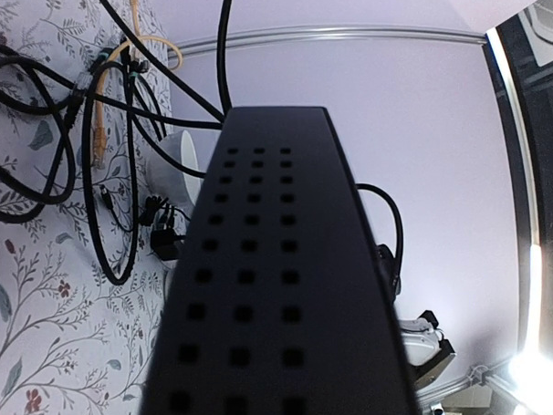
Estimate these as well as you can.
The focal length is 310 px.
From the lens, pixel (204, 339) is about 3.4 cm away.
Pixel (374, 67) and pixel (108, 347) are 80.8 cm apart.
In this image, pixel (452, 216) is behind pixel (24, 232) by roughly 59.2 cm.
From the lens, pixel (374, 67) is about 72.7 cm away.
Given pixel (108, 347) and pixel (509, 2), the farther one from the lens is pixel (509, 2).
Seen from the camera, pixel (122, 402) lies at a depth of 22.4 cm.
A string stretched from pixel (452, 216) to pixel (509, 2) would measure 61.1 cm.
